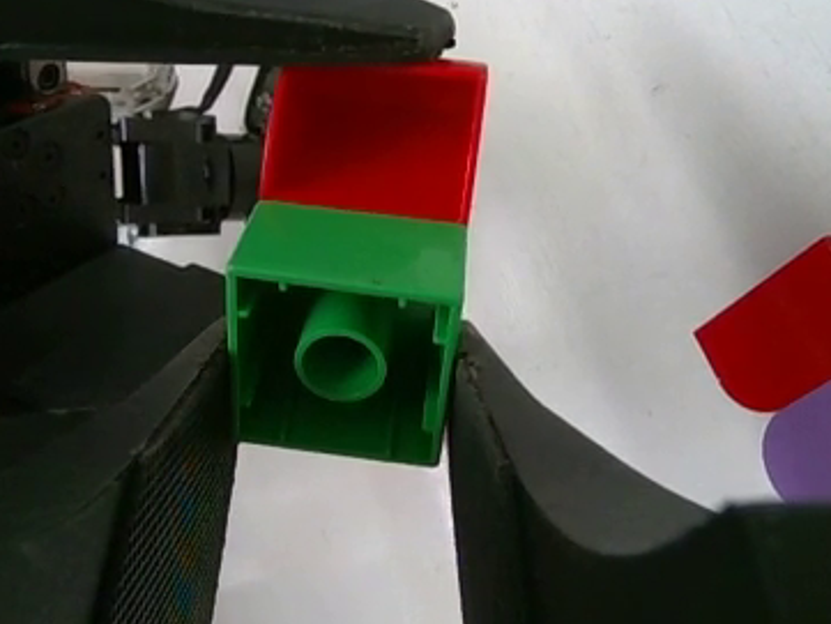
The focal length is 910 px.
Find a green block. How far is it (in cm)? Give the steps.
Location: (341, 298)
Edges: (324, 453), (354, 213)
Apparent size = √((354 - 324)² + (453 - 213)²) = 242 px
Actual size ≈ 3.7 cm
Distance = focal length × actual size / apparent size = 910 × 3.7 / 242 = 13.9 cm
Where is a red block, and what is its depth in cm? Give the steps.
Location: (380, 141)
Edges: (270, 119), (478, 144)
Apparent size = √((478 - 270)² + (144 - 119)²) = 209 px
Actual size ≈ 3.3 cm
Distance = focal length × actual size / apparent size = 910 × 3.3 / 209 = 14.4 cm
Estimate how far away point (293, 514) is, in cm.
70.7
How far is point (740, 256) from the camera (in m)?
0.345
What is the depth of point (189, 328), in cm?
18.7
